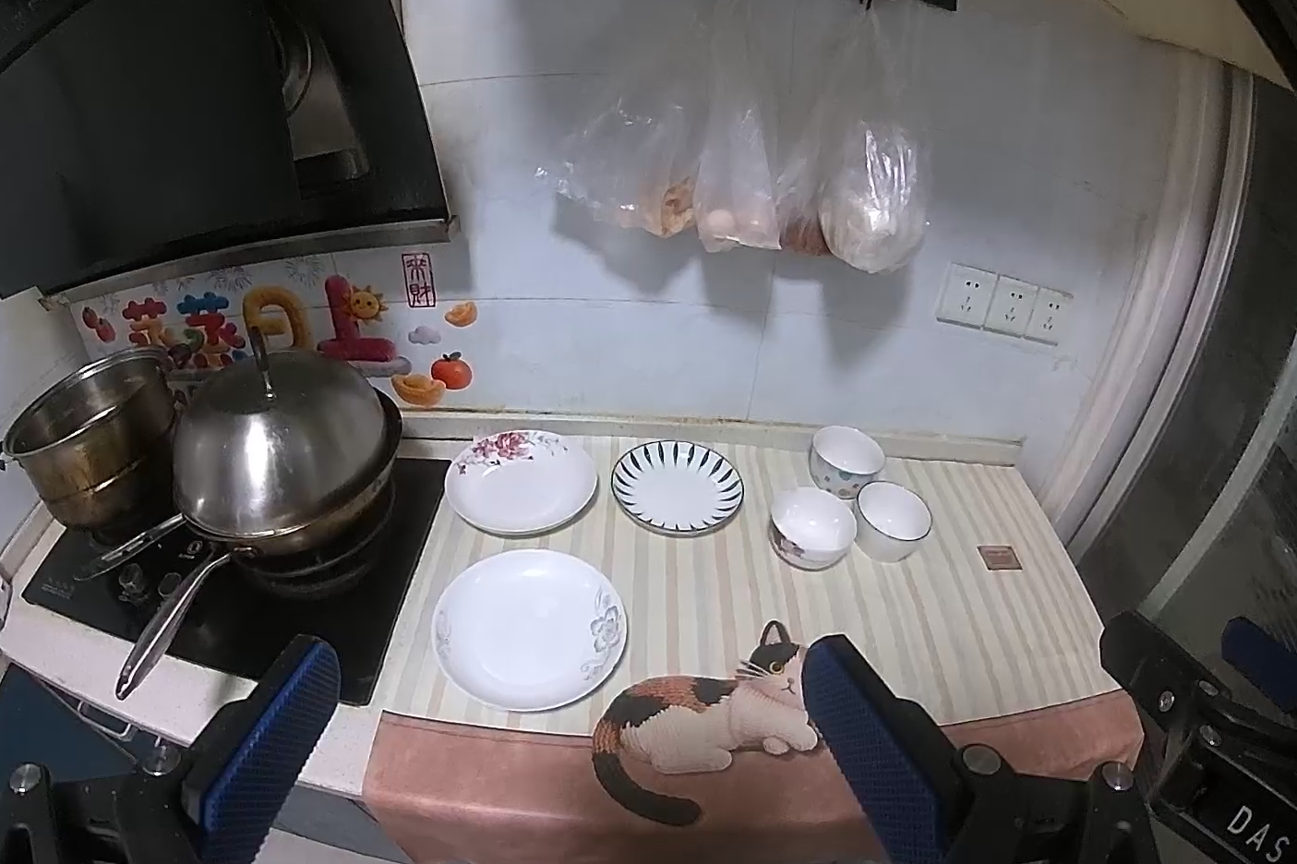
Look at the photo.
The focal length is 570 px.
(1) Someone facing the camera is told to glance toward the lidded wok. With 12 o'clock straight ahead, should they glance nearer 9 o'clock or 3 o'clock?
A. 3 o'clock
B. 9 o'clock
Solution: A.
(2) Which vertical edge of the picture, left or right, is nearest to the lidded wok?
A. right
B. left
Solution: B.
